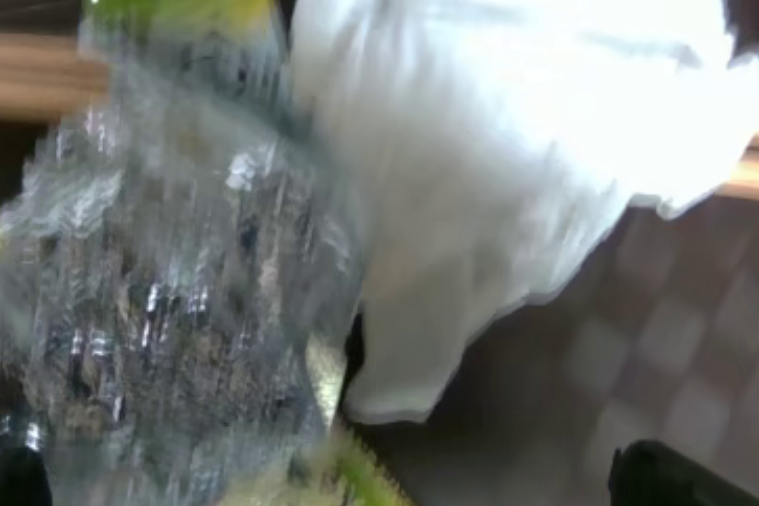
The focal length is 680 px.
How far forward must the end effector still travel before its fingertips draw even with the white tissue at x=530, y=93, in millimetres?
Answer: Approximately 28 mm.
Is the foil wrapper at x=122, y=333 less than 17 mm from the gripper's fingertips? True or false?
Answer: false
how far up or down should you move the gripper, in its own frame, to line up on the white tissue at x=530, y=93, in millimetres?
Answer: 48 mm up.
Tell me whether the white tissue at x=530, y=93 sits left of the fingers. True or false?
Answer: false
